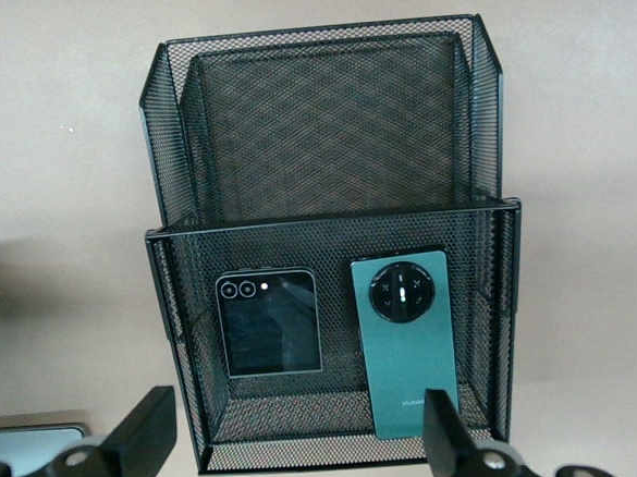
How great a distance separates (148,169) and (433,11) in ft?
1.013

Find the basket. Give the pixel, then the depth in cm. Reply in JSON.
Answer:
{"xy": [329, 113], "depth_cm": 40.3}

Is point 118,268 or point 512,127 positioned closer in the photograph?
point 512,127

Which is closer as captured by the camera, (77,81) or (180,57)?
(180,57)

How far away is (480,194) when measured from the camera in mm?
332

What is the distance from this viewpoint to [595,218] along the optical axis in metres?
0.418

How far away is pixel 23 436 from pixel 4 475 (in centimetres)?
51.9

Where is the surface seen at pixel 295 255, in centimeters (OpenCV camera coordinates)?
(-1.6, 1.2, 30.5)

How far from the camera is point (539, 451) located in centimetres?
49.1

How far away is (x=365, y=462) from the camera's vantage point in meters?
0.322

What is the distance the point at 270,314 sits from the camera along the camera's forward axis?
1.013ft

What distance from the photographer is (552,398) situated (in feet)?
1.549

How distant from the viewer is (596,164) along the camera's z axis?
1.327 ft

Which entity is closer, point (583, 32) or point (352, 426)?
point (352, 426)

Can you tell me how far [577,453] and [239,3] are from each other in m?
0.618

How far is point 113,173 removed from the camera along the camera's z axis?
1.400 ft

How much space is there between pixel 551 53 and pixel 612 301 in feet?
0.870

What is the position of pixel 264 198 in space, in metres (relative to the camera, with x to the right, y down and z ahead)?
(-0.054, -0.040, 0.427)
